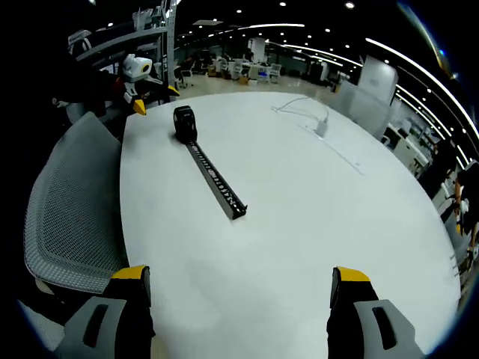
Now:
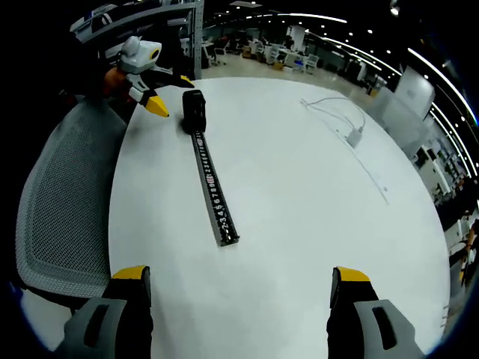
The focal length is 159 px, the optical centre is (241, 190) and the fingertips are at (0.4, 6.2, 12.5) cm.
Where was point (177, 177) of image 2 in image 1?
[181, 177]
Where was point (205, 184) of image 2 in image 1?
[209, 177]
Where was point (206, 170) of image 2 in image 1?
[207, 166]
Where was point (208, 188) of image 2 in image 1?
[212, 179]
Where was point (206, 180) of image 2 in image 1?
[209, 174]
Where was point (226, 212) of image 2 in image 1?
[232, 196]
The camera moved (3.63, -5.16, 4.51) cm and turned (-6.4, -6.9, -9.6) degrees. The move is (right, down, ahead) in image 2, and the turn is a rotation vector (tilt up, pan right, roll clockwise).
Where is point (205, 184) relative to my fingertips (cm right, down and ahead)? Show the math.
Match in image 1: (209, 177)
Lens distortion: small
With the camera's turn undone = (209, 177) rotated by (6.4, 6.9, 9.6) degrees = (232, 156)
Disparity in y = 156 − 184 = -28 px
Pixels from centre = 156 − 190 = -34 px
Depth = (focal length × move down − pixels from centre × move ahead) / disparity = (159 × (-5.16) − (-34) × 4.51) / (-28) = (-820.44 − (-153.34)) / (-28) = -667.1 / (-28) = 23.8 cm
Right of the camera = (x − centre x) × depth / focal length = (205 − 241) × 23.8 / 159 = -5.4 cm
Down from the camera = (y − centre y) × depth / focal length = (184 − 190) × 23.8 / 159 = -0.9 cm
Offset = (right, down, depth) − fingertips = (-5.4, -0.9, 23.8) − (0.4, 6.2, 12.5) = (-5.8, -7.1, 11.3) cm
If I closed now, would that point be between the fingertips? no
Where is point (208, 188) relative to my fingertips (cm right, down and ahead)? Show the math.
Match in image 1: (212, 179)
Lens distortion: small
With the camera's turn undone = (212, 179) rotated by (6.4, 6.9, 9.6) degrees = (235, 158)
Disparity in y = 158 − 188 = -30 px
Pixels from centre = 158 − 190 = -32 px
Depth = (focal length × move down − pixels from centre × move ahead) / disparity = (159 × (-5.16) − (-32) × 4.51) / (-30) = (-820.44 − (-144.32)) / (-30) = -676.12 / (-30) = 22.5 cm
Right of the camera = (x − centre x) × depth / focal length = (208 − 241) × 22.5 / 159 = -4.7 cm
Down from the camera = (y − centre y) × depth / focal length = (188 − 190) × 22.5 / 159 = -0.3 cm
Offset = (right, down, depth) − fingertips = (-4.7, -0.3, 22.5) − (0.4, 6.2, 12.5) = (-5.1, -6.5, 10.0) cm
If I closed now, would that point be between the fingertips? no
